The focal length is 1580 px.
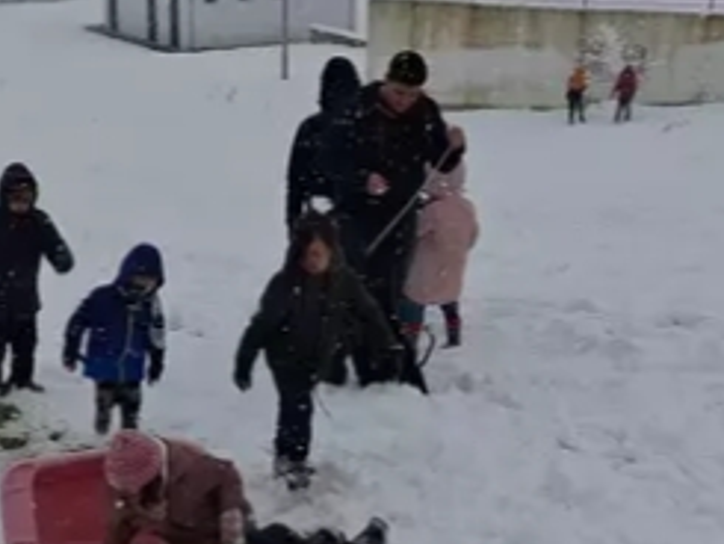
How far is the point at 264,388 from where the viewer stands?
32.1ft

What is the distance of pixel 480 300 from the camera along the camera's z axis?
472 inches

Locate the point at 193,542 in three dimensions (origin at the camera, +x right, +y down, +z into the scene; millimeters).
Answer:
(-753, 1217, 7042)

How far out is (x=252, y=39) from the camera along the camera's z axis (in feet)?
136

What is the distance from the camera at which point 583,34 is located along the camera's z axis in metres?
29.9

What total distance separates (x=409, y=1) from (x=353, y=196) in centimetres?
2172

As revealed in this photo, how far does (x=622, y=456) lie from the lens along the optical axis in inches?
346

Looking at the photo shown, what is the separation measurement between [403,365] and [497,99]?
21751mm

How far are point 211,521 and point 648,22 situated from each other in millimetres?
23799

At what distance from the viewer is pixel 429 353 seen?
10210 mm

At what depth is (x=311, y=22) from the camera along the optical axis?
4226 cm

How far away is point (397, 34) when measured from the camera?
1221 inches

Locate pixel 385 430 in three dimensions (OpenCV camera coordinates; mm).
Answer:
(131, 881, 8860)

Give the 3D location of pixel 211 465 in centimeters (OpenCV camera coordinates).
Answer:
(-67, 86, 698)

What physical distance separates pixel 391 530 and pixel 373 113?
2.70 m

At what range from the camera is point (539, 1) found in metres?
31.9
